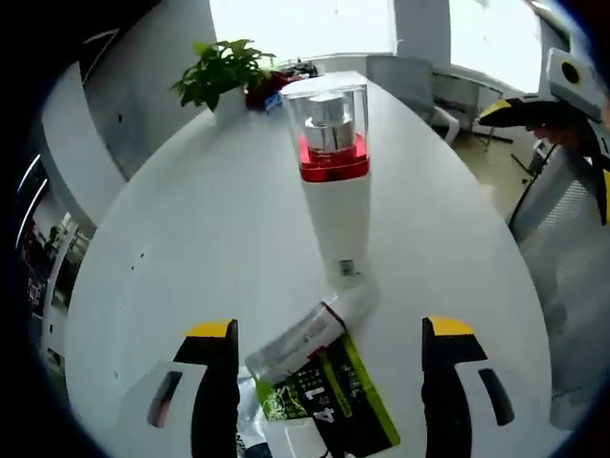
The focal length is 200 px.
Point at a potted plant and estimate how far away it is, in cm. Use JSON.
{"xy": [206, 83], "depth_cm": 43.6}
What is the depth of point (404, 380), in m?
0.126
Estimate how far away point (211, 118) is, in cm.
77.1
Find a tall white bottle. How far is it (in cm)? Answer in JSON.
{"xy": [327, 109], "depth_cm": 7.7}
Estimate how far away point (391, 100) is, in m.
0.541
